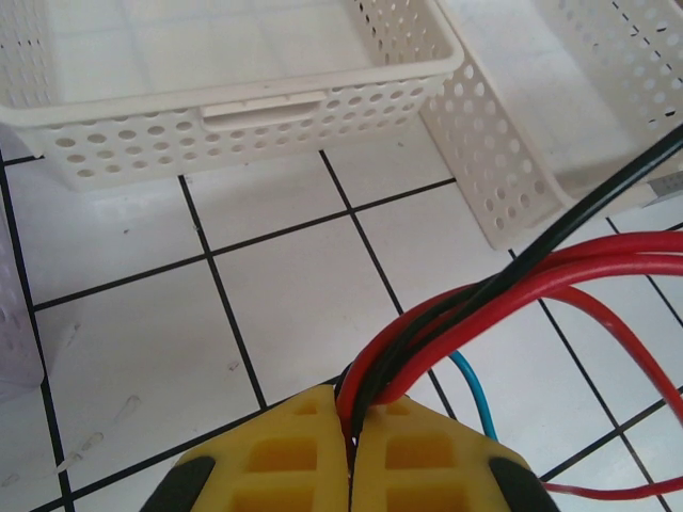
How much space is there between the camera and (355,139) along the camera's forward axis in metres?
0.308

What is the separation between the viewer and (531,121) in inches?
14.14

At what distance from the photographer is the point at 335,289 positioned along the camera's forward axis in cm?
26.8

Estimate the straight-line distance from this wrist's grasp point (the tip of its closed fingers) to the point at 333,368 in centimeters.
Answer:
15.7

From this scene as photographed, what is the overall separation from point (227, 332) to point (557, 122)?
0.326m

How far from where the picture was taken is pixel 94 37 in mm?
308

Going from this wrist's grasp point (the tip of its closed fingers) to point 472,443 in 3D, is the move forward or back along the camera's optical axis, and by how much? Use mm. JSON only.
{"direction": "back", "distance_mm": 26}

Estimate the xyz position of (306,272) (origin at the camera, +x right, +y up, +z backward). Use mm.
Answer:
(-21, -9, -269)

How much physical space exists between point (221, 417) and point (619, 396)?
25.3cm

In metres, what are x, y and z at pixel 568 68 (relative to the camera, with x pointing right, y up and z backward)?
(0.218, 0.180, -0.397)

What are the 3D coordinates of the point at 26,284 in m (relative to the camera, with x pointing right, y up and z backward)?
(-0.175, -0.014, -0.234)

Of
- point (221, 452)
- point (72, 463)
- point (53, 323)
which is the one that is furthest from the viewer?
point (53, 323)

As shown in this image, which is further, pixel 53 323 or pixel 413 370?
pixel 53 323

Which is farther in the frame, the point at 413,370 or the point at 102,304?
the point at 102,304

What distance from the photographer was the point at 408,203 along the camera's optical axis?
304 mm

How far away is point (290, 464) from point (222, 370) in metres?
0.177

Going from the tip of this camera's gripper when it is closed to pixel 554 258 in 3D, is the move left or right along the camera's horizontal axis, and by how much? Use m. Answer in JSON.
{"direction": "right", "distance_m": 0.034}

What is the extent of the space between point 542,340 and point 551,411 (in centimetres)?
4.5

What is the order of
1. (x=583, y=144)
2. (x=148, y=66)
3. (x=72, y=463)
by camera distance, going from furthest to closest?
1. (x=583, y=144)
2. (x=148, y=66)
3. (x=72, y=463)

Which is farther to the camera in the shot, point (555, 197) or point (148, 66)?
point (148, 66)

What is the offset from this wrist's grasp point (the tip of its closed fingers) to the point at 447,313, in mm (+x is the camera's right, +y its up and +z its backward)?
(17, 25, 23)

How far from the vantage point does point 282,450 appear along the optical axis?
7.1cm

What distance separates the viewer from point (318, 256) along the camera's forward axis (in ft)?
0.901

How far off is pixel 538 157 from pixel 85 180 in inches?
10.37

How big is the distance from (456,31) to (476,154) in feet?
0.255

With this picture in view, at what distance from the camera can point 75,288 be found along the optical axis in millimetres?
238

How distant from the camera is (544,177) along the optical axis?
0.232 metres
